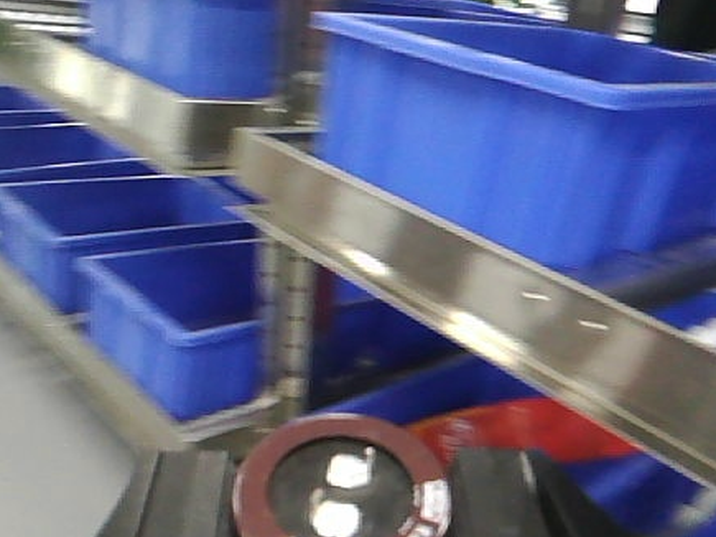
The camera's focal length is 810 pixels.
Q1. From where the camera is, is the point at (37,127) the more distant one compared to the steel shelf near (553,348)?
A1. yes

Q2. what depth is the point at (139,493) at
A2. 4.0 in

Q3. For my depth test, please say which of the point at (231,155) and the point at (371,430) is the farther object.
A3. the point at (231,155)

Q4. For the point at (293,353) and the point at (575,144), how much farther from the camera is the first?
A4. 18.0 in

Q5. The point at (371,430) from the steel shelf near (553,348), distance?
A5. 23.7 in

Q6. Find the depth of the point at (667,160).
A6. 28.4 in

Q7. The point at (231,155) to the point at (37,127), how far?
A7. 51.5 in

